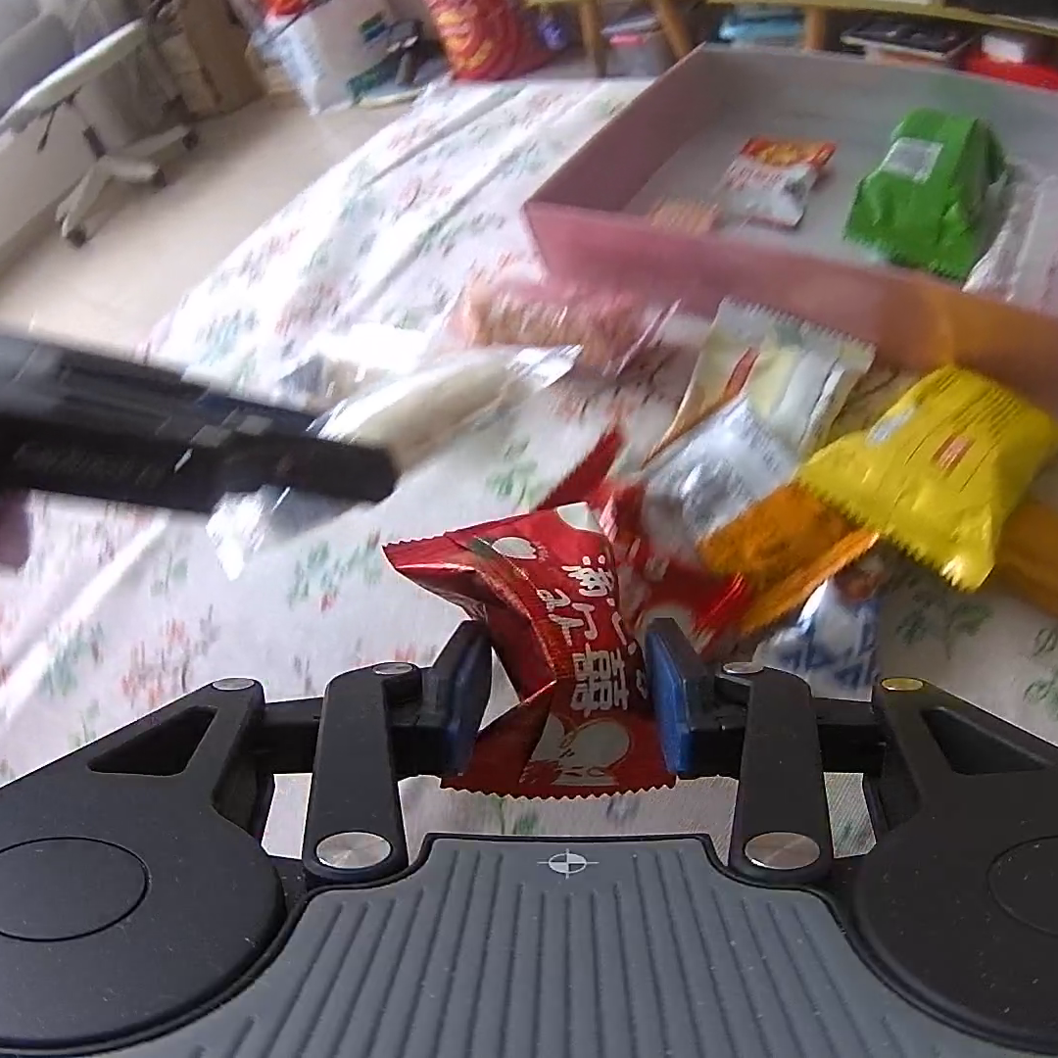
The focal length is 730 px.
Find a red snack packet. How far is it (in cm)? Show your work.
Position in the image: (564, 648)
Edge pixels: (492, 521), (562, 797)
Apparent size = sqrt((562 - 492)^2 + (797 - 521)^2) = 285 px
Physical size: about 5.0 cm
Distance from the camera = focal length * physical size / apparent size = 730 * 5.0 / 285 = 12.8 cm
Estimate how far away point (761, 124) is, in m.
0.391
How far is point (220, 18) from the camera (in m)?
1.865
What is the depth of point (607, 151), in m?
0.341
